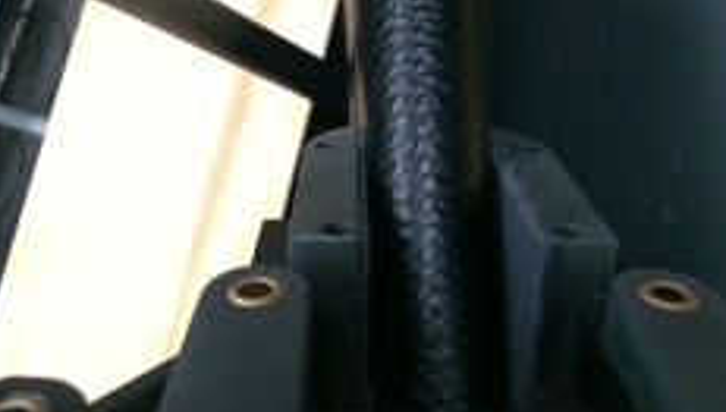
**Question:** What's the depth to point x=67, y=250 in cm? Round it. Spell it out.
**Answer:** Thirty-two centimetres

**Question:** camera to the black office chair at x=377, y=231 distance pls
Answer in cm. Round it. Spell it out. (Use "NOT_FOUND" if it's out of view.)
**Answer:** NOT_FOUND

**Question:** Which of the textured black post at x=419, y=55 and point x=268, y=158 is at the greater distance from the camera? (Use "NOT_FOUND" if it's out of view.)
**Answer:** Point x=268, y=158

